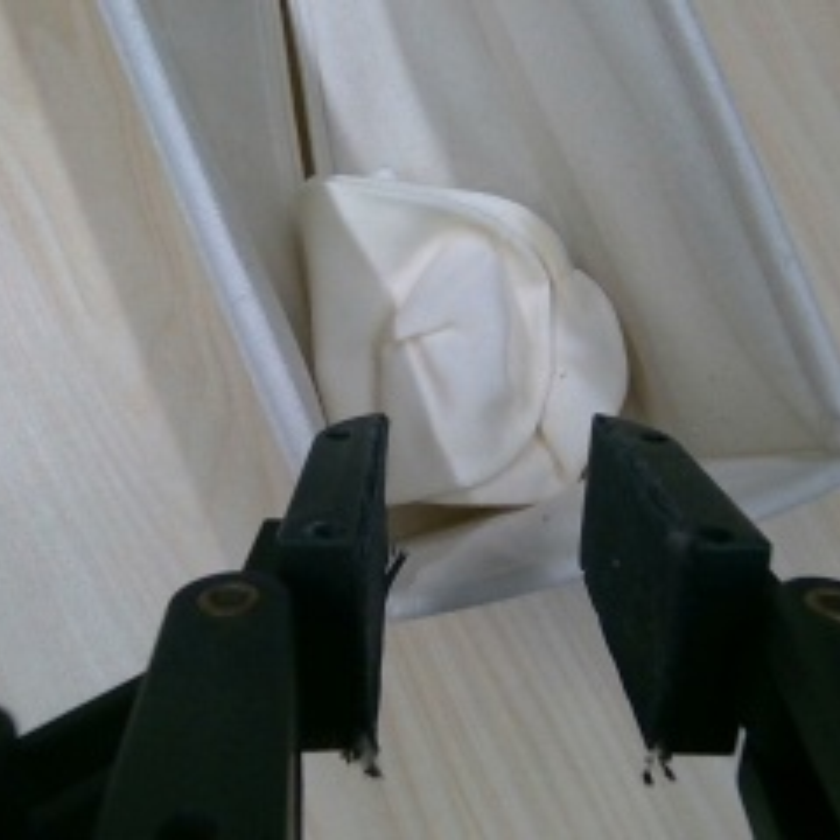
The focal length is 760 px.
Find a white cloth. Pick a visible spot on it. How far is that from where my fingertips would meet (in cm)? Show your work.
Where the fingertips would meet: at (472, 464), depth ~ 11.2 cm
White cloth: at (467, 341), depth ~ 18.9 cm
Ahead = object depth - fingertip depth = 18.9 - 11.2 = 7.7 cm
Right of the fingertips ~ 0.5 cm
Down from the fingertips ~ -2.6 cm
Straight-line distance = sqrt(ahead**2 + right**2 + down**2) = sqrt(7.7**2 + 0.5**2 + (-2.6)**2) = 8.1 cm
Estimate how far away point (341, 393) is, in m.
0.20
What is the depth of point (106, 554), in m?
0.23
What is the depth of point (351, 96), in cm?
22.7
